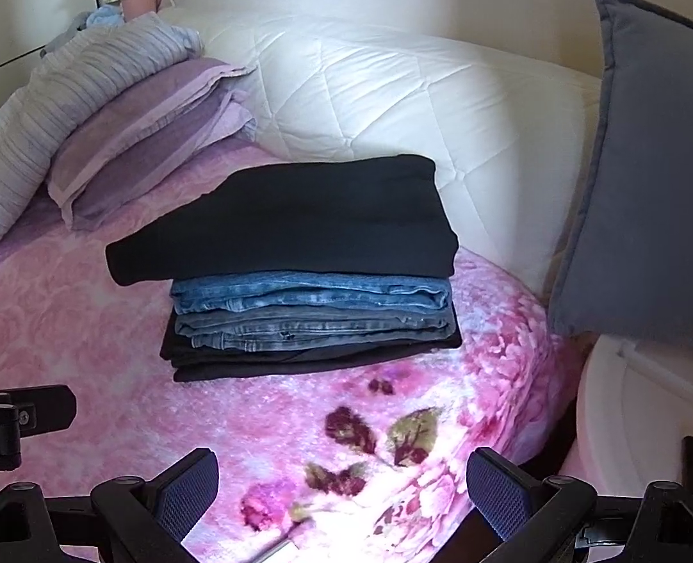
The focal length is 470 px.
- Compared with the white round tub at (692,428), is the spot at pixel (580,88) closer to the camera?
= No.
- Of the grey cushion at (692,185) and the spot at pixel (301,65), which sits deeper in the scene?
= spot at pixel (301,65)
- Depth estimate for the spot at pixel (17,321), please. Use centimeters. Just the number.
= 68.9
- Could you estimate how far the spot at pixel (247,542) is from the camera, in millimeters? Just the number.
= 418
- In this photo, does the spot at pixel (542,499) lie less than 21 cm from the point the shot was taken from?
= Yes.
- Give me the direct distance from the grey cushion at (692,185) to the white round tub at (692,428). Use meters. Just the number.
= 0.294
